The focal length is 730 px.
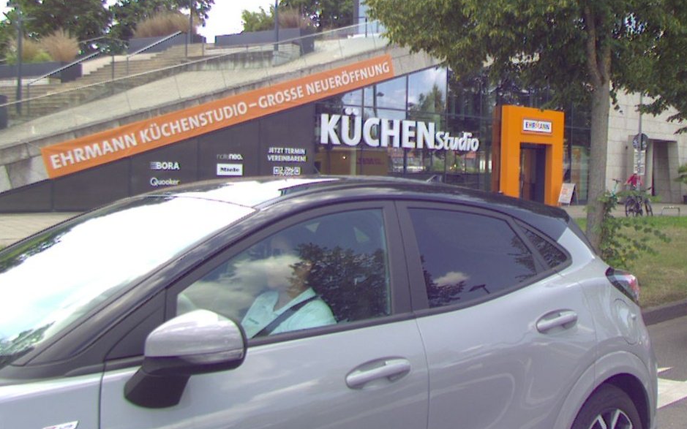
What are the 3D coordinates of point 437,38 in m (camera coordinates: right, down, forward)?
(1.27, -2.29, 9.66)

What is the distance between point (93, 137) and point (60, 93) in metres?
5.40

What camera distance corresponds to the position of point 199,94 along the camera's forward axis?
21480mm

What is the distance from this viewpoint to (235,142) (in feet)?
72.1

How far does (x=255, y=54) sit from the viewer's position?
998 inches

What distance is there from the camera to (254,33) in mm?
27165

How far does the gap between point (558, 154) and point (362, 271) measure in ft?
94.8

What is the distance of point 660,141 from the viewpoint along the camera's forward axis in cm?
4103

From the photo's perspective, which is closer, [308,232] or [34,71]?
[308,232]

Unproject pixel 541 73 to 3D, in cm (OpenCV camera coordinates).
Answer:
(287, -197, 1030)

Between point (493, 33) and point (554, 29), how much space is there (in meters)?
1.18

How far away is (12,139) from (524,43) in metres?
13.9

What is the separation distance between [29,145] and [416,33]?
41.3ft

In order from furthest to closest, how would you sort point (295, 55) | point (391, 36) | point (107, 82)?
point (295, 55) → point (107, 82) → point (391, 36)

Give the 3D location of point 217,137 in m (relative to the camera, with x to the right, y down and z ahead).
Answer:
(-3.68, -2.21, 21.63)

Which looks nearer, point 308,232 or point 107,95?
point 308,232

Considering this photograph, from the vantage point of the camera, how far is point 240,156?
22.1 m

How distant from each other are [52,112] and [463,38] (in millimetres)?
16353

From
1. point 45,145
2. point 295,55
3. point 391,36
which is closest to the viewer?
point 391,36

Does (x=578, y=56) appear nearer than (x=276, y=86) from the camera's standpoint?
Yes

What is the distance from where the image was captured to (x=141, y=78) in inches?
1002

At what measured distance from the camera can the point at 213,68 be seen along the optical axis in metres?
26.4

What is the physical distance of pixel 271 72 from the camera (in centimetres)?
2356
